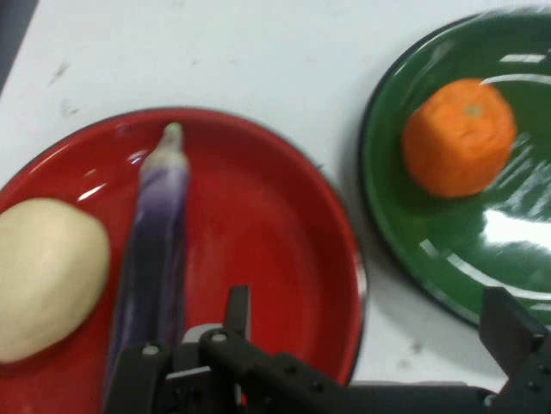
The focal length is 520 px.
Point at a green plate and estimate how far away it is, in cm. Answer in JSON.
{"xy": [405, 226], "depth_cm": 31.9}
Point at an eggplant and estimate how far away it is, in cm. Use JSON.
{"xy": [160, 233], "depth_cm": 30.5}
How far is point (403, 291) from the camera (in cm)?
31.2
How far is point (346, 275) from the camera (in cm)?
29.2
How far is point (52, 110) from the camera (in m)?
0.385
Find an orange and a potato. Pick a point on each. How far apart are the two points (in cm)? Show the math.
Orange: at (460, 135), depth ≈ 29.1 cm
Potato: at (43, 276), depth ≈ 27.3 cm
Offset across the image ≈ 23.5 cm
Depth offset = 29.1 − 27.3 = 1.8 cm
Straight-line distance = √(offset across the image² + depth offset²) = √(23.5² + 1.8²) = 23.6 cm
